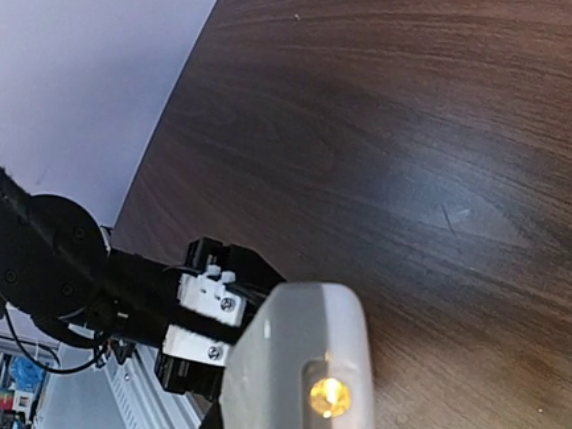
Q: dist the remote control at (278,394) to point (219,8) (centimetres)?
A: 71.1 centimetres
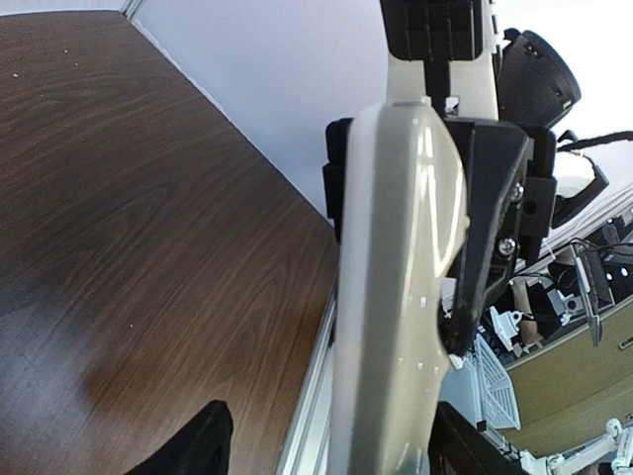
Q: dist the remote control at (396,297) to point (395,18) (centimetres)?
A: 9.5 centimetres
